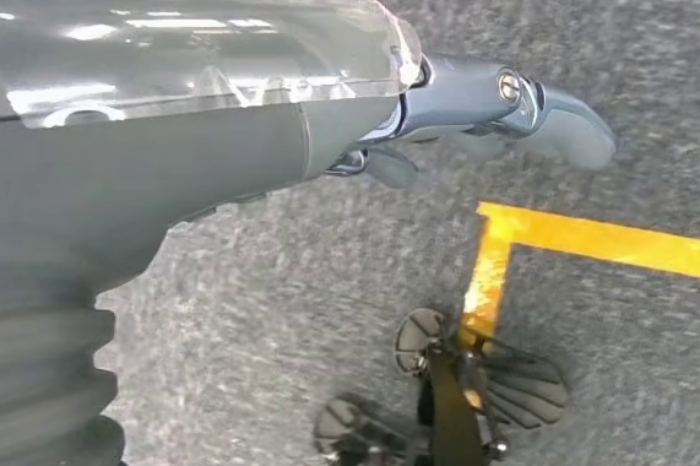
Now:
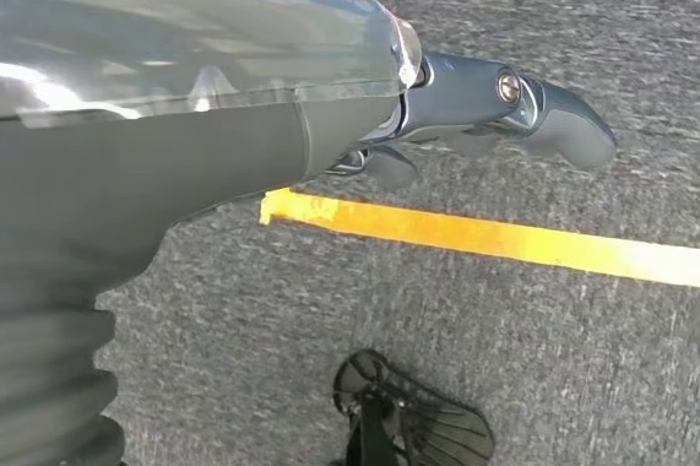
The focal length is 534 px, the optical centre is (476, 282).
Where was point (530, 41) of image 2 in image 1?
out of view
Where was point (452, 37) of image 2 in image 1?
out of view
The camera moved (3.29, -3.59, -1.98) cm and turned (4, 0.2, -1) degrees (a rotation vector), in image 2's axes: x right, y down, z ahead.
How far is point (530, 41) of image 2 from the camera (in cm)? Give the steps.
In image 1: out of view, so can't triangulate
Depth: about 56.3 cm
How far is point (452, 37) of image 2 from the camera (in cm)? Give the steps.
In image 1: out of view, so can't triangulate
Depth: about 58.1 cm
